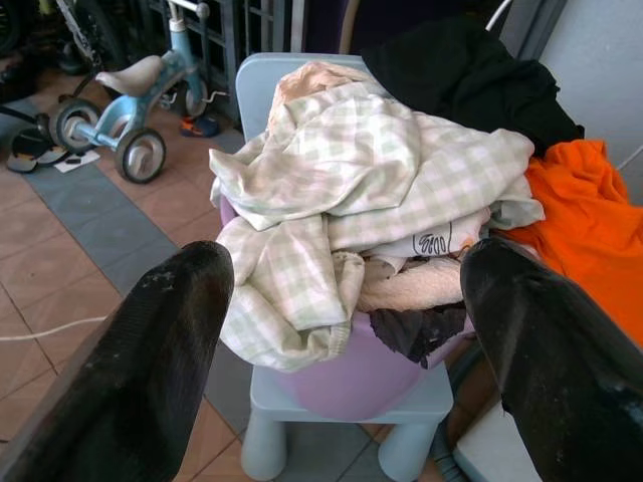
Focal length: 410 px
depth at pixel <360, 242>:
0.316 m
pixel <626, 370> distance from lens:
0.056 m
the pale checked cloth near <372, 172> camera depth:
0.348 m
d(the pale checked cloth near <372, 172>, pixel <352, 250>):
0.075 m
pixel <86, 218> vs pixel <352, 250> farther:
pixel <86, 218>
